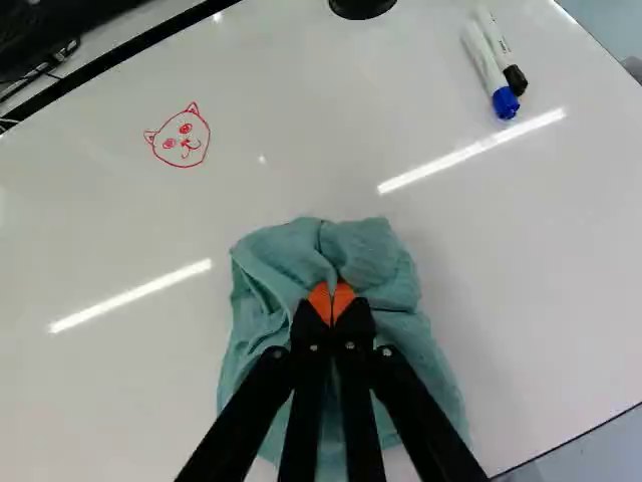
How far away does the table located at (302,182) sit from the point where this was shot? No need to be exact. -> ~10 inches
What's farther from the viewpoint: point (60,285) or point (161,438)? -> Point (60,285)
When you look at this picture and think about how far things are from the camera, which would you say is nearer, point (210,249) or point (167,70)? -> Point (210,249)
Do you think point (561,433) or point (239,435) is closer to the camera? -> Point (239,435)
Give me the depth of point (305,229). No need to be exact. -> ~8 inches
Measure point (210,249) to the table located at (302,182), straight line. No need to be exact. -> ~5 inches
